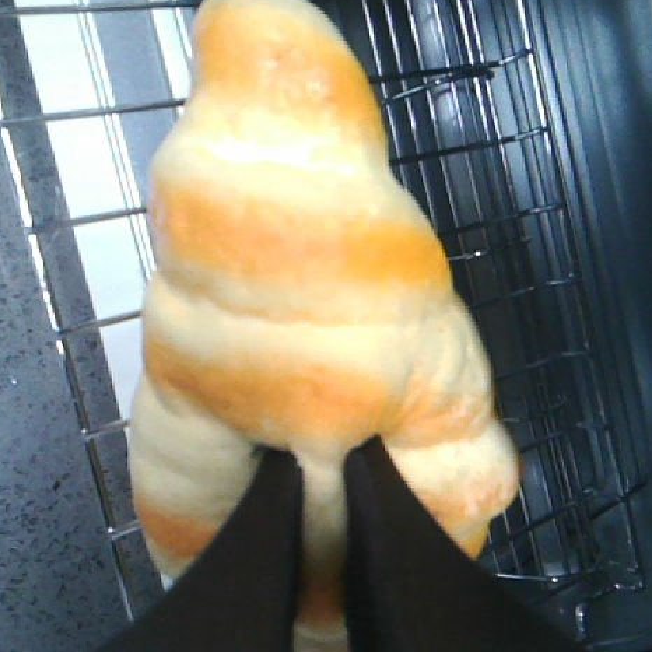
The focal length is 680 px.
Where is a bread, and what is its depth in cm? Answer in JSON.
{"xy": [311, 329], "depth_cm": 10.3}
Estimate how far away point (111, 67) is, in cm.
19.1
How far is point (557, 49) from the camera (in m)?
0.292
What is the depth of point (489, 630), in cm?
6.3
